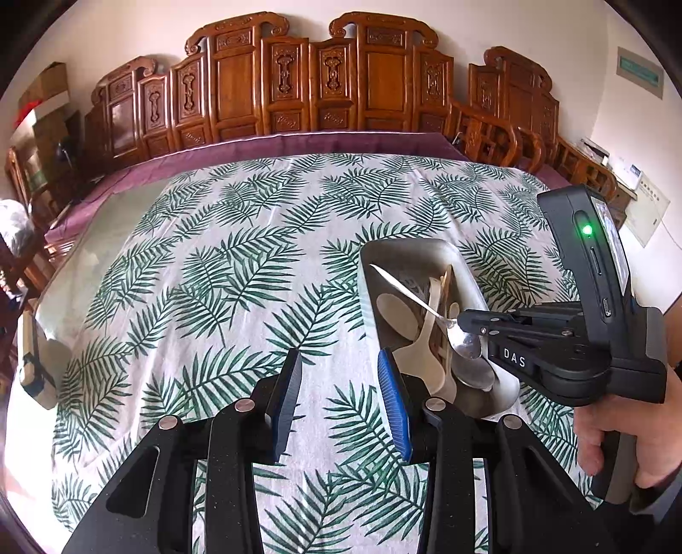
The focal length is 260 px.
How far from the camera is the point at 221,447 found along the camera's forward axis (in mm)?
62

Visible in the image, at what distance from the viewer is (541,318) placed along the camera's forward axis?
0.511 feet

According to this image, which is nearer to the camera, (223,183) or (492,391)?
(492,391)

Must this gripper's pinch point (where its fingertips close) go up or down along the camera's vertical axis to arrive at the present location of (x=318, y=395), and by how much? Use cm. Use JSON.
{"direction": "down", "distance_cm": 6.4}

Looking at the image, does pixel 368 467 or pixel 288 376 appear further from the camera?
pixel 368 467

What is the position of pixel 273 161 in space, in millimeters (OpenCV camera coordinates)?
(-157, -301, 549)

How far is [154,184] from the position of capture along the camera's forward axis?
52.7cm

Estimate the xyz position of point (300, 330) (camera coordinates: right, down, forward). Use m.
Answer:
(-0.043, 0.043, 0.277)

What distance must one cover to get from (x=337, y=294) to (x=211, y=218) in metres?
0.278

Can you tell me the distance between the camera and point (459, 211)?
438mm

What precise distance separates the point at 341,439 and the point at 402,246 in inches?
8.57

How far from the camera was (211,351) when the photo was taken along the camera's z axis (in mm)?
255

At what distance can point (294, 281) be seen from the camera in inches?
12.58

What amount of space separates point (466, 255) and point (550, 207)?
284 millimetres

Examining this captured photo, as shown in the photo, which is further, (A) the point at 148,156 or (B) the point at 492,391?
(A) the point at 148,156

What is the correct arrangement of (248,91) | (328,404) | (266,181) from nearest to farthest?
(328,404), (266,181), (248,91)

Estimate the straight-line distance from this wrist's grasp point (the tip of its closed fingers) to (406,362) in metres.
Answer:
0.121

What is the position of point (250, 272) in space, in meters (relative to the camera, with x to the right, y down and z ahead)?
(-0.117, -0.024, 0.328)

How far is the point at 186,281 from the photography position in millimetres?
317

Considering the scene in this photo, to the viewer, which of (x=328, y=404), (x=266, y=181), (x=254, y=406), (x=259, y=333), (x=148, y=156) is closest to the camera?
(x=254, y=406)

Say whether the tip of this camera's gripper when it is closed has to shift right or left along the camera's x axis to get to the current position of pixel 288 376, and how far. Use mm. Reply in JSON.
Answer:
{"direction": "left", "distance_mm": 21}

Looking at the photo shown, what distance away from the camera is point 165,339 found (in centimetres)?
25.7

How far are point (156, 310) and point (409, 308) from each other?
1.045ft

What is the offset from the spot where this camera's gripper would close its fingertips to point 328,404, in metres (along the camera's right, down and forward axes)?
(-0.011, 0.071, 0.096)

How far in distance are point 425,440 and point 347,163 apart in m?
0.582

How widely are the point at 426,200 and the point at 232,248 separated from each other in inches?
13.74

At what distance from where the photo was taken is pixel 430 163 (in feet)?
1.889
